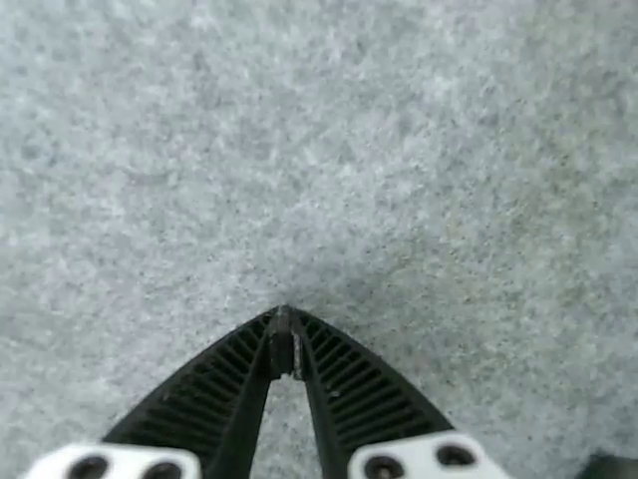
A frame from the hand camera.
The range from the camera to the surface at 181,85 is 0.104 metres.
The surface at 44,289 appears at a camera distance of 0.116 metres.
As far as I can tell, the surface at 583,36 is 0.105 metres from the camera.
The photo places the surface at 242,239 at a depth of 0.115 metres.
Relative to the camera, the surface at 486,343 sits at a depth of 0.125 metres.
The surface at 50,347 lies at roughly 0.121 metres from the camera.
